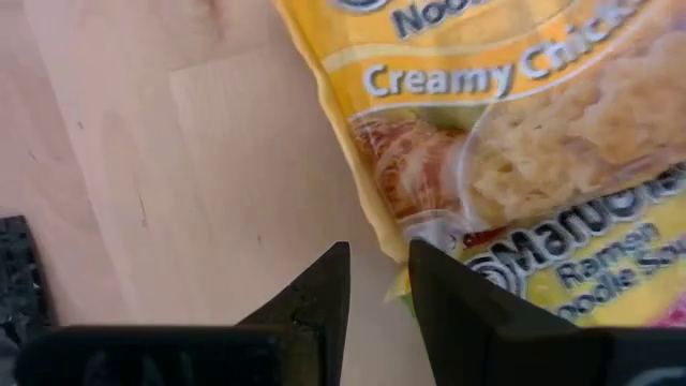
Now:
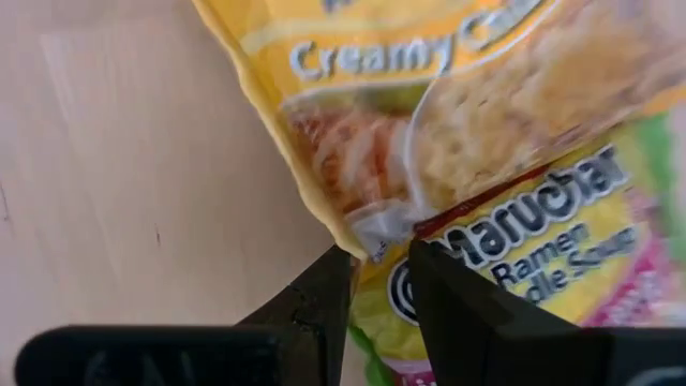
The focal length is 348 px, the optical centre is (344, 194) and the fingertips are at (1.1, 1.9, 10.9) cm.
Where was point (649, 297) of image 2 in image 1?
out of view
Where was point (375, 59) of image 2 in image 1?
[438, 82]
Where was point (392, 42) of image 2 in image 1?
[455, 67]
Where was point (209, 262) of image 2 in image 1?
[301, 262]
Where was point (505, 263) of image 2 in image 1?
[570, 262]
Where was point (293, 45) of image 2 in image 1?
[367, 67]
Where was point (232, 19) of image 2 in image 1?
[317, 43]
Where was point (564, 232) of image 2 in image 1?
[631, 232]
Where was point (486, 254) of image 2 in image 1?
[550, 254]
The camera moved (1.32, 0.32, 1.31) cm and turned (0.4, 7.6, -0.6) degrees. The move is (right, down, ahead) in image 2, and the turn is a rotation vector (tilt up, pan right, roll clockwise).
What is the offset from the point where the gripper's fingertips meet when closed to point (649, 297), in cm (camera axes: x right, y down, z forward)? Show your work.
In image 1: out of view, so can't triangulate
Estimated depth: about 11.9 cm
Right of the camera: about 10.6 cm
Down from the camera: about 3.6 cm
From the fingertips = (right, down, depth) - fingertips = (10.6, 3.6, 11.9) - (1.1, 1.9, 10.9) = (9.5, 1.7, 1.0) cm
Would closing now pinch that exact spot? no
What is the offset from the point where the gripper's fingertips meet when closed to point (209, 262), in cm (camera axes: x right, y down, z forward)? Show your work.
In image 1: (301, 262)
Lens distortion: small
Without the rotation = (301, 262) rotated by (-0.4, -7.6, 0.6) degrees = (252, 266)
Disparity in x = 252 - 209 = 43 px
Pixels from centre = 252 - 344 = -92 px
Depth = (focal length * move right - pixels from centre * move ahead) / disparity = (348 * 1.32 - (-92) * 1.31) / 43 = (459.36 - (-120.52)) / 43 = 579.88 / 43 = 13.5 cm
Right of the camera = (x - centre x) * depth / focal length = (209 - 344) * 13.5 / 348 = -5.2 cm
Down from the camera = (y - centre y) * depth / focal length = (262 - 194) * 13.5 / 348 = 2.6 cm
From the fingertips = (right, down, depth) - fingertips = (-5.2, 2.6, 13.5) - (1.1, 1.9, 10.9) = (-6.3, 0.7, 2.6) cm
Would closing now pinch that exact spot? no
